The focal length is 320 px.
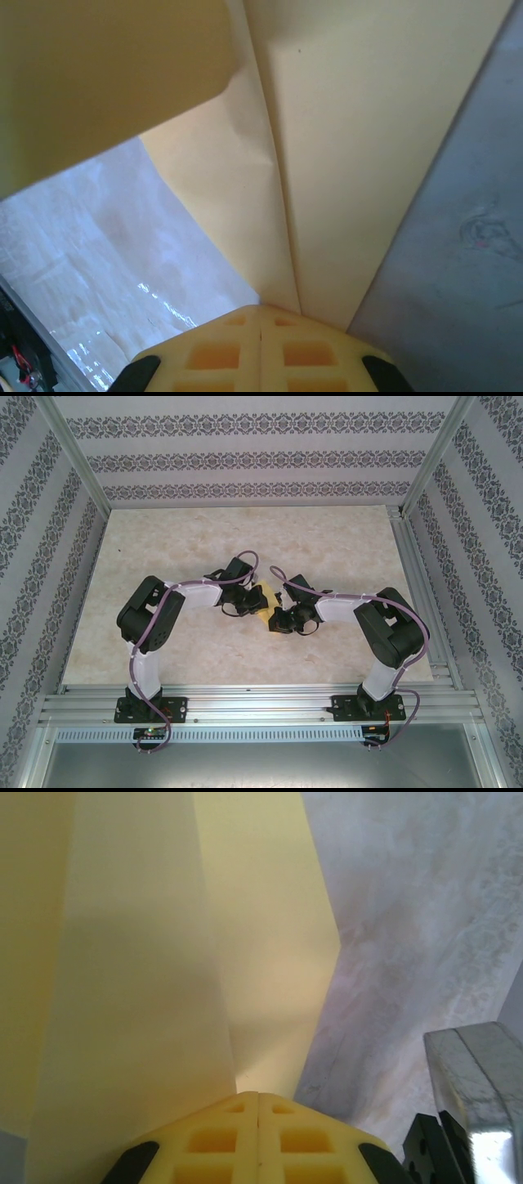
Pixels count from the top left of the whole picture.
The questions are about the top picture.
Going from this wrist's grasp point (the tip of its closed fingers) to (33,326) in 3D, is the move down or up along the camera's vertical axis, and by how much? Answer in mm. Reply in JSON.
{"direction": "down", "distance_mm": 86}

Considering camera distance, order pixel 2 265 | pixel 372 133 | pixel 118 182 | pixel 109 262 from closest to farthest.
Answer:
pixel 372 133, pixel 118 182, pixel 109 262, pixel 2 265

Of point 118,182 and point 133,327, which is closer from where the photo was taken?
point 118,182

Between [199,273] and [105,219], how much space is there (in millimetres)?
58

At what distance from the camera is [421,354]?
0.211 ft

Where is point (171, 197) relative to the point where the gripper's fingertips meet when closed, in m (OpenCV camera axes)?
(-0.029, -0.036, 0.007)

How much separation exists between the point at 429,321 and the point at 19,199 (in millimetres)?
239

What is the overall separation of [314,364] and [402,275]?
29 mm

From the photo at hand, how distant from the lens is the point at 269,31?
2.43 inches

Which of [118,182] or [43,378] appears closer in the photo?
[118,182]

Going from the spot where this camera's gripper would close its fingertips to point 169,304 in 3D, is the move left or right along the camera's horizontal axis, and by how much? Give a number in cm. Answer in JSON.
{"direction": "left", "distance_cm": 3.6}

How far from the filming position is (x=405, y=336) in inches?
2.57

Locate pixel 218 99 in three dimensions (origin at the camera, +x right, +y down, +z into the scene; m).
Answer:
(-0.010, -0.023, 0.074)

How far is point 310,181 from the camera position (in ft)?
0.222

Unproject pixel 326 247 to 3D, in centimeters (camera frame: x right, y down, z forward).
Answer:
(1.4, 1.0, 7.0)

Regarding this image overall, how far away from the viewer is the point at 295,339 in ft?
0.230

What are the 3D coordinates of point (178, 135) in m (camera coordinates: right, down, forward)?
(-0.023, -0.017, 0.088)

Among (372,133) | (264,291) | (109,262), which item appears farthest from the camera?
(109,262)

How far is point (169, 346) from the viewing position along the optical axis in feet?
0.220

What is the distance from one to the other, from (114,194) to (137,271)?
3.4 centimetres

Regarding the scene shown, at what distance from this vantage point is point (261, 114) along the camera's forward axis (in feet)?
0.226

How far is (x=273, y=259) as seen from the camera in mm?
82

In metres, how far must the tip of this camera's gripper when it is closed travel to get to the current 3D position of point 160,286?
0.050

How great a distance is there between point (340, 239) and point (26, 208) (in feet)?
0.699

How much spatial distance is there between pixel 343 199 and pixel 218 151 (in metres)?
0.034

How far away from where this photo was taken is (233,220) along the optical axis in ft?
0.283

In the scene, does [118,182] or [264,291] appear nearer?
[264,291]
